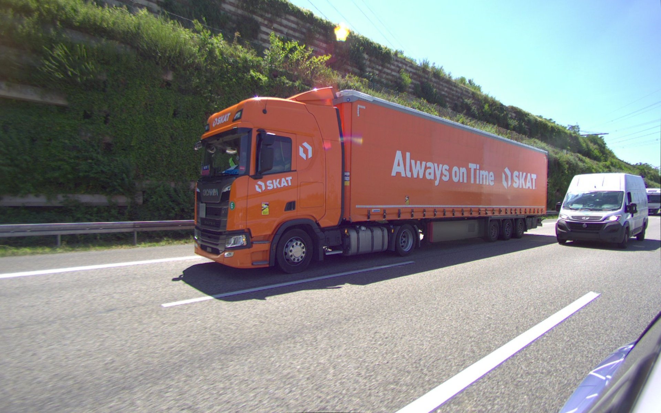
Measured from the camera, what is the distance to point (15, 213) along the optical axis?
11504 millimetres

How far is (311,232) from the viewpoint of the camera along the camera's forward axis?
739cm

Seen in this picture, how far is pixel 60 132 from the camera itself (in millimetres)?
12583

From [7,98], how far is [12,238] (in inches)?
206

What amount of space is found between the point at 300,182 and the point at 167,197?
9437mm

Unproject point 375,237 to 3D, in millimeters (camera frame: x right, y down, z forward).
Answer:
(1275, 860, 8742)

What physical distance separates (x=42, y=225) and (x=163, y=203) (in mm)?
4727

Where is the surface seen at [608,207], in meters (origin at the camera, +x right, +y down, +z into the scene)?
(10.04, 0.17, 12.14)

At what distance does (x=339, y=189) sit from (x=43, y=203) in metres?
11.2

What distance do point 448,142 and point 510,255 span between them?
12.1ft

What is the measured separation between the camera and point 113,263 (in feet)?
27.0

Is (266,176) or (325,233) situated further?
(325,233)

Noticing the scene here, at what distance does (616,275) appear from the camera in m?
6.99

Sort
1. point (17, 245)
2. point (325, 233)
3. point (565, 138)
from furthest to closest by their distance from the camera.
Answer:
point (565, 138) → point (17, 245) → point (325, 233)

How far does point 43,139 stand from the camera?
12.3 m

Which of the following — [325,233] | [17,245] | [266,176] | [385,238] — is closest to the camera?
[266,176]

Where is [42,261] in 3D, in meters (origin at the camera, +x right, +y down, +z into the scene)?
(-6.56, 1.31, 7.91)

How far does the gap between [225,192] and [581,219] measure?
12.4 meters

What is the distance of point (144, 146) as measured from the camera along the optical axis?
562 inches

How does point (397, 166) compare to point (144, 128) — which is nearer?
point (397, 166)

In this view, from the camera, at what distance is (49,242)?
36.6 feet

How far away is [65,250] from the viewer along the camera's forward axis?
958 centimetres

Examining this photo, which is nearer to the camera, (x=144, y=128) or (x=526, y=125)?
(x=144, y=128)
